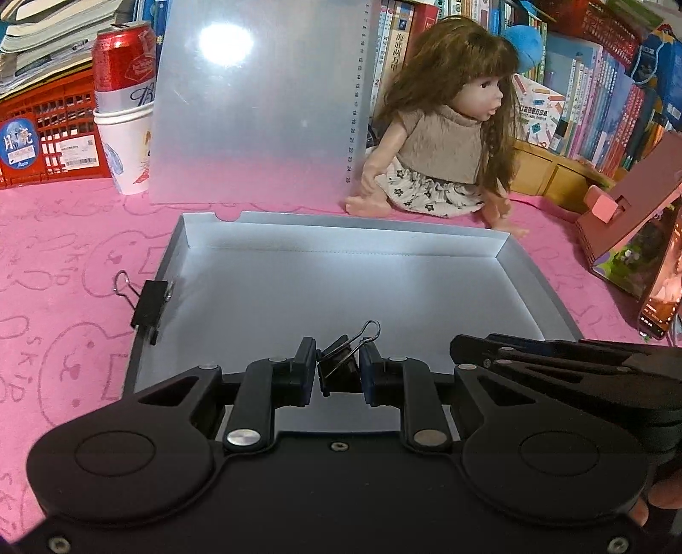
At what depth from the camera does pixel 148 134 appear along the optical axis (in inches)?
9.99

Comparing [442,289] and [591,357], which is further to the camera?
[442,289]

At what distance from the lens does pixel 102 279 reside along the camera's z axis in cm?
19.7

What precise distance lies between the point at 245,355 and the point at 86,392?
0.107 m

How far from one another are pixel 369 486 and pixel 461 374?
0.170ft

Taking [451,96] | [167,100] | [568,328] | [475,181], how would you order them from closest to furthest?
[568,328] → [167,100] → [451,96] → [475,181]

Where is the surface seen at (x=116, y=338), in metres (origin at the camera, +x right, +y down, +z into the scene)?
(-0.145, 0.045, 0.167)

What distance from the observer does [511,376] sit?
10.6 centimetres

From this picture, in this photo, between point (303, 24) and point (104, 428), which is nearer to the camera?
point (104, 428)

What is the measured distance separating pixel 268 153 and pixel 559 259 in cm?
36.8

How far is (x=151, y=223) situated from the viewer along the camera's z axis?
0.253 m

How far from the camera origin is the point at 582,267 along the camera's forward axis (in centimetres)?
33.6

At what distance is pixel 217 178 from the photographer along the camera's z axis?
28.7cm

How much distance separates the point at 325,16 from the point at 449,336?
0.327 meters

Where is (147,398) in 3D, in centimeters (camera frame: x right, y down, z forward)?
(-5.1, 3.5, 6.9)

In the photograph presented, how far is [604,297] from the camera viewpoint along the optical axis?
29.8cm

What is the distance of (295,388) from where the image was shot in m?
0.095

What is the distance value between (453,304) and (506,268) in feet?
0.298

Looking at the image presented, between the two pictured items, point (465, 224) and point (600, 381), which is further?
point (465, 224)

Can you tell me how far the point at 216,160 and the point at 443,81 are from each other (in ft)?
0.762

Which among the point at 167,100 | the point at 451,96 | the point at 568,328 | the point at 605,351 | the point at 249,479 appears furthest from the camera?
the point at 451,96

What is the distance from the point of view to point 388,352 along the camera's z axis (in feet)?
0.646

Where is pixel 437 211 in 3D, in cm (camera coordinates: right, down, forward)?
(10.6, -6.2, 33.0)
